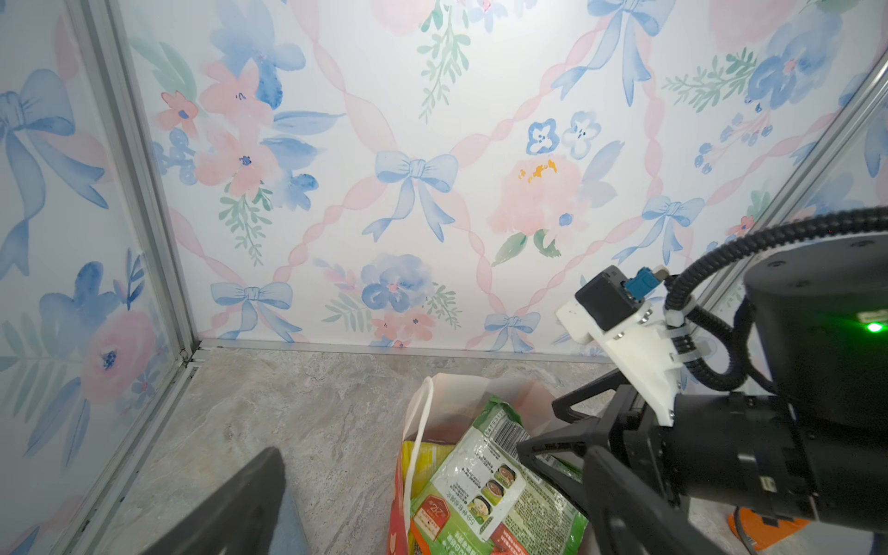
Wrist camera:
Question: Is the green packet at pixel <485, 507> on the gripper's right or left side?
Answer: right

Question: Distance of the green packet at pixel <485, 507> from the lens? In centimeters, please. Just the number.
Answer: 26.4

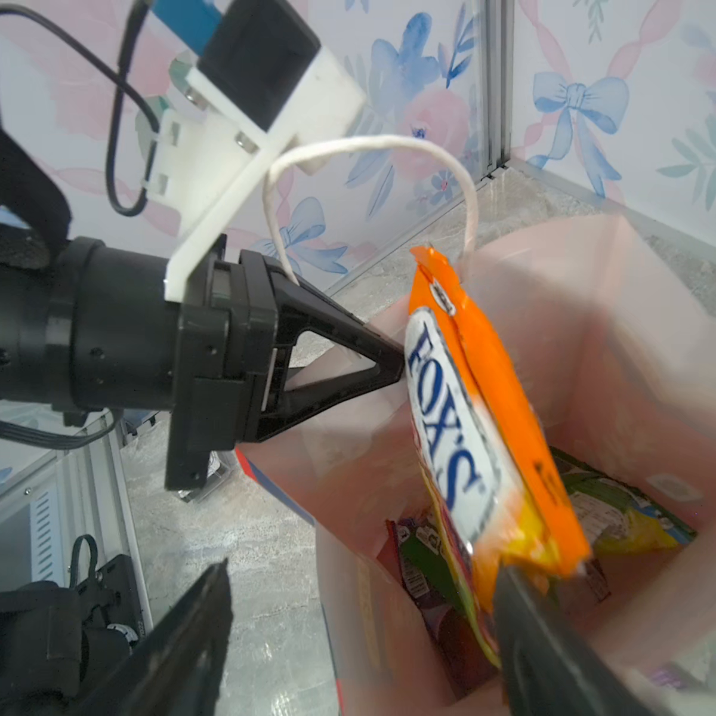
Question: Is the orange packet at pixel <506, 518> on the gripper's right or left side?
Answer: right

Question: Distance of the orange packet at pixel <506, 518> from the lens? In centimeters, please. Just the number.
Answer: 9.5

